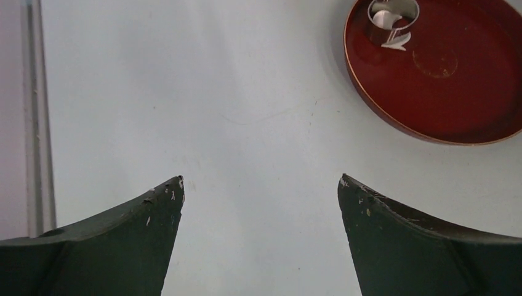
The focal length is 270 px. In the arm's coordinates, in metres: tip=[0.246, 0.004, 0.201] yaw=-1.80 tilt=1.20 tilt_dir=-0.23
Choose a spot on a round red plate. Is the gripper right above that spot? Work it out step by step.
Round red plate: at (441, 87)
Going straight down, the gripper lands at: (261, 213)
Gap right in the picture ≈ 0.270 m
Gap up in the picture ≈ 0.182 m
Picture right, in the arm's axes = (cos(yaw), sin(yaw)) = (cos(-1.80), sin(-1.80)) = (-0.227, -0.974)
Picture up, in the arm's axes = (-sin(yaw), cos(yaw)) = (0.974, -0.227)
Move = gap right * picture right + gap up * picture up = 0.270 * (-0.227, -0.974) + 0.182 * (0.974, -0.227) = (0.116, -0.304) m
Goal = tip + move = (0.246, 0.004) + (0.116, -0.304) = (0.362, -0.300) m
Length of the move = sqrt(0.116^2 + (-0.304)^2) = 0.325 m
Lined up (within 0.02 m)? 0.325 >= 0.02, so no
